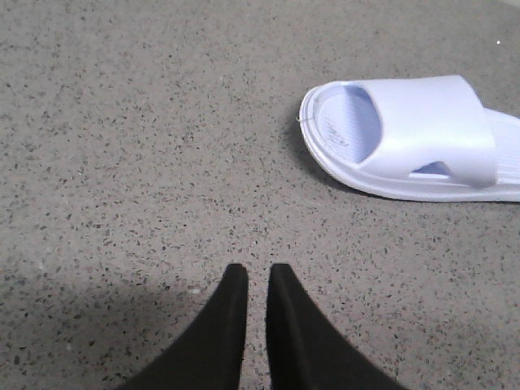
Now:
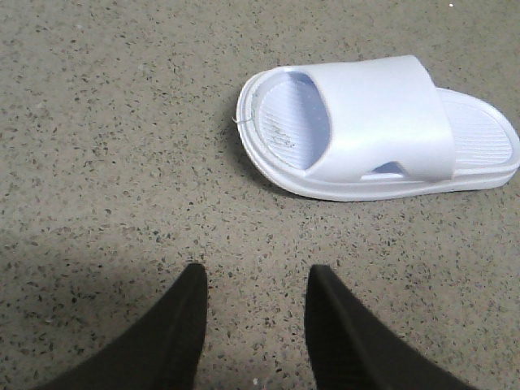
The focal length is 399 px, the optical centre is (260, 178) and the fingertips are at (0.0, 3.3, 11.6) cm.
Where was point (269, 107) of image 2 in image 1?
[327, 113]
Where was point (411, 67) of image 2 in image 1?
[457, 85]
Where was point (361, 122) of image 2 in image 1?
[410, 126]
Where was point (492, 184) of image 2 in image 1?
out of view
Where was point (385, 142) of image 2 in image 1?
[431, 144]
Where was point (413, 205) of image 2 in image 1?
[458, 210]
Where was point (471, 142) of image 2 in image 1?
[514, 158]
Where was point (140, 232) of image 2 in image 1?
[217, 204]
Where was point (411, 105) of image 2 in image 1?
[457, 114]
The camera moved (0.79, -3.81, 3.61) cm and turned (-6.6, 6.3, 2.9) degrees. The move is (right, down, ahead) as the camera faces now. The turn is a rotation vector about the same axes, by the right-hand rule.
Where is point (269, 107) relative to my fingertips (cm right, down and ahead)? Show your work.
Match in image 1: (327, 113)
Lens distortion: small
Without the rotation = (327, 113) rotated by (6.6, -6.3, -2.9) degrees = (279, 63)
Parallax in y = 63 − 107 = -44 px
Pixels from centre = 63 − 178 = -115 px
Depth = (focal length × move down − pixels from centre × move ahead) / parallax = (399 × (-3.81) − (-115) × 3.61) / (-44) = (-1520.19 − (-415.15)) / (-44) = -1105.04 / (-44) = 25.1 cm
Right of the camera = (x − centre x) × depth / focal length = (269 − 260) × 25.1 / 399 = 0.6 cm
Down from the camera = (y − centre y) × depth / focal length = (107 − 178) × 25.1 / 399 = -4.5 cm
From the fingertips = (right, down, depth) − fingertips = (0.6, -4.5, 25.1) − (0.0, 3.3, 11.6) = (0.6, -7.8, 13.5) cm
Is that point where the fingertips would close? no
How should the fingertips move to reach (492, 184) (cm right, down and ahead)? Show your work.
Match in image 1: out of view, so can't triangulate
Depth ≈ 30.6 cm
Right of the camera ≈ 17.6 cm
Down from the camera ≈ 0.4 cm
From the fingertips = (right, down, depth) − fingertips = (17.6, 0.4, 30.6) − (0.0, 3.3, 11.6) = (17.6, -2.9, 19.0) cm
Is that point where the fingertips would close? no
